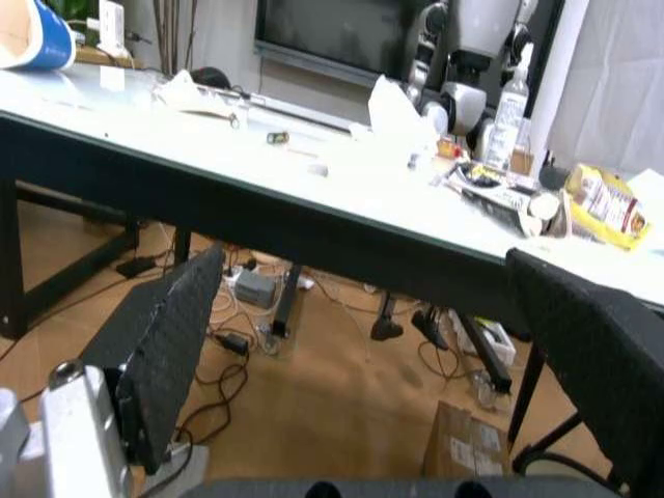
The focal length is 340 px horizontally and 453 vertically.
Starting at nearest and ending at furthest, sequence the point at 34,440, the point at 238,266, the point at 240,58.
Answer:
the point at 34,440 → the point at 238,266 → the point at 240,58

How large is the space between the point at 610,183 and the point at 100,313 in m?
1.600

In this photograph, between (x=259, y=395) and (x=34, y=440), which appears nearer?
(x=34, y=440)

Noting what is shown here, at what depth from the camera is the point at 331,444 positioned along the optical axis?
1134 millimetres

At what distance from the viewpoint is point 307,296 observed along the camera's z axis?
1.865 m

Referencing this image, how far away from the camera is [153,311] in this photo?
0.262 ft

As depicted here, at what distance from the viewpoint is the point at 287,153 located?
0.366 m

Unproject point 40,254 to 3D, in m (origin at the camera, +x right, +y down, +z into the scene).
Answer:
(-1.369, 0.001, 1.586)

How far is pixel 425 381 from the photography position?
152.5 cm

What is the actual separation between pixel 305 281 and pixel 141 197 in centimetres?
170.2

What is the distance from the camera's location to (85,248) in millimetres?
1716

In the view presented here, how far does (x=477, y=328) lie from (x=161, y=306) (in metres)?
1.799

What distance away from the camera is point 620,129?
1.620 metres

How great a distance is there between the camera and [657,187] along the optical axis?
430 mm

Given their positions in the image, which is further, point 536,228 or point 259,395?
point 259,395

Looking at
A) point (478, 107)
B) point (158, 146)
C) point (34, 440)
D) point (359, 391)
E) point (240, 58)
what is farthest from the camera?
point (240, 58)

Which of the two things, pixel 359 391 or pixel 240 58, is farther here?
pixel 240 58

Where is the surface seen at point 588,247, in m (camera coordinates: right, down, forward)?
(0.258, -0.005, 0.329)

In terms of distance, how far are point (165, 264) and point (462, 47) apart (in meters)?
1.540

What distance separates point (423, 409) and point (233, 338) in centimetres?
81.6

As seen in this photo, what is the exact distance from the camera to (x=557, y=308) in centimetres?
9.4

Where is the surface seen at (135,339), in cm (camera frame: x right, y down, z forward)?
(-4.2, 1.4, 7.3)

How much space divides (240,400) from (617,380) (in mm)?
1230
